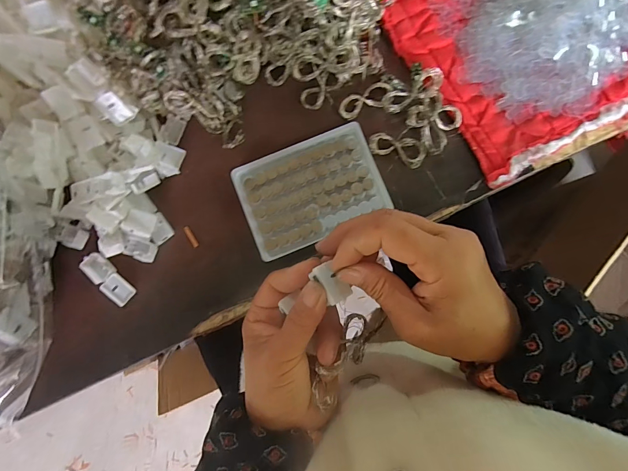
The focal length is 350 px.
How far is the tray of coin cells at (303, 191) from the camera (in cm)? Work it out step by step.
Edge pixels: (245, 218), (377, 166)
Actual size ≈ 13.3 cm
Apparent size = √((377 - 245)² + (218 - 166)²) = 142 px
Depth = focal length · actual size / apparent size = 350 · 13.3 / 142 = 32.8 cm
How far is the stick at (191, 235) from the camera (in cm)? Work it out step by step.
Edge pixels: (184, 226), (197, 247)
Actual size ≈ 2.4 cm
Apparent size = √((197 - 184)² + (247 - 226)²) = 25 px
Depth = focal length · actual size / apparent size = 350 · 2.4 / 25 = 33.6 cm
